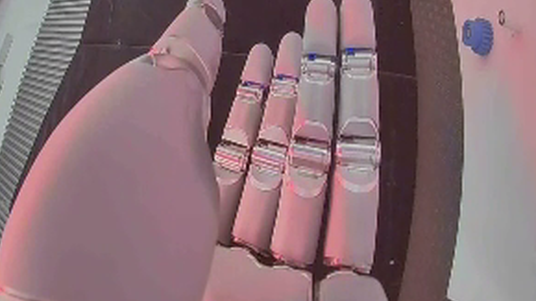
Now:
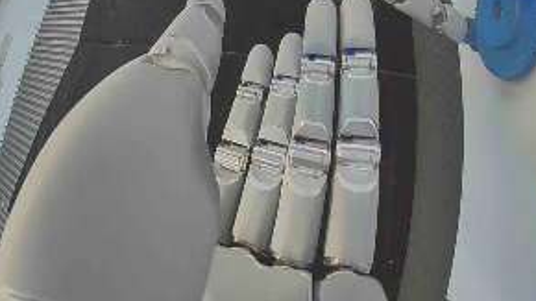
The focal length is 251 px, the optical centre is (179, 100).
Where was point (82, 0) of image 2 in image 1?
[83, 1]
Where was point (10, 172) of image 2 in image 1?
[10, 172]
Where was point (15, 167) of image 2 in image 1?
[16, 167]
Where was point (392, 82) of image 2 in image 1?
[393, 83]
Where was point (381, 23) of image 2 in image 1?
[381, 23]
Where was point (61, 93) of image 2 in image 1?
[62, 93]
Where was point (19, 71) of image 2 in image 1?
[20, 71]
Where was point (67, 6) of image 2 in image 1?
[68, 6]
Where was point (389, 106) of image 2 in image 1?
[389, 107]
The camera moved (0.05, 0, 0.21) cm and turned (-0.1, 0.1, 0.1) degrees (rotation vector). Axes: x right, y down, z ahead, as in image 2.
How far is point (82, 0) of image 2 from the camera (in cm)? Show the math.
In image 1: (83, 1)
Lens distortion: too large to triangulate
Estimated depth: about 129.6 cm
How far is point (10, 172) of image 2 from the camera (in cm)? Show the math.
In image 1: (10, 172)
Lens distortion: too large to triangulate
Estimated depth: about 121.9 cm
